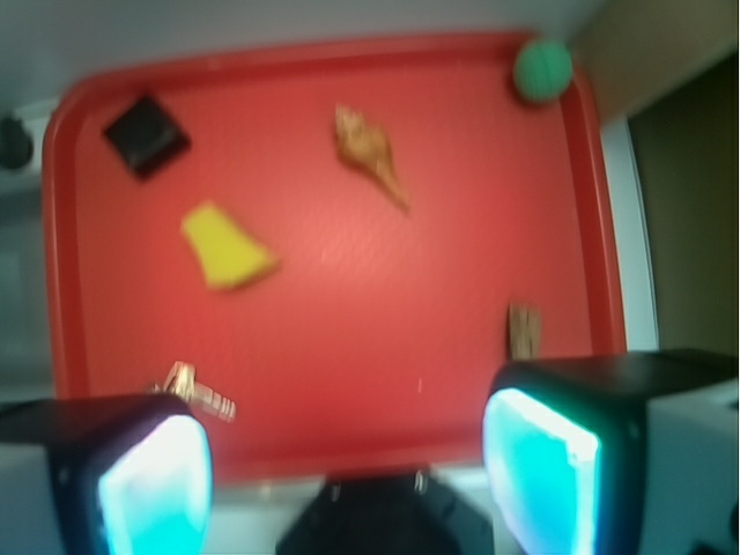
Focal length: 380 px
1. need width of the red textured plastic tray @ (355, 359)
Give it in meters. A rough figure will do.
~0.41 m
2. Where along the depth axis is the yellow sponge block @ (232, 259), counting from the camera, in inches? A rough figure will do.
~10 in
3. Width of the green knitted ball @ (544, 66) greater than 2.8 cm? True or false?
true
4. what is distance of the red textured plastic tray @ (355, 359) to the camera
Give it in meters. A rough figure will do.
~0.28 m
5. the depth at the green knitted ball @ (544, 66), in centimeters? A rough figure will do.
~26 cm
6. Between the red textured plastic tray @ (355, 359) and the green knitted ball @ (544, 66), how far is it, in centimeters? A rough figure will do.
~25 cm
